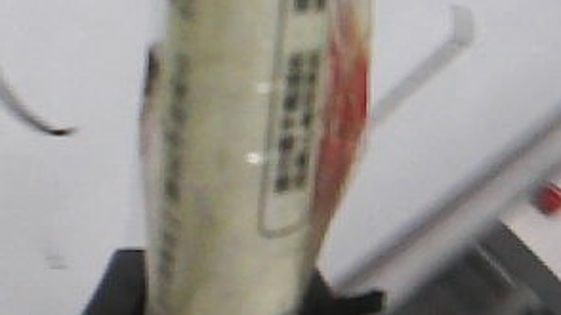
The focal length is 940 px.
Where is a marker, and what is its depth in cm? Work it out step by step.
Position in the image: (260, 12)
Edge pixels: (161, 78), (324, 93)
Apparent size = √((324 − 161)² + (93 − 78)²) = 164 px
Real size ≈ 1.4 cm
Depth = focal length × real size ÷ apparent size = 940 × 1.4 ÷ 164 = 8.0 cm
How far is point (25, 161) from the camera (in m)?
0.256
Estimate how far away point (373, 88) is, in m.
0.316
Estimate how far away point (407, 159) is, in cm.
32.5
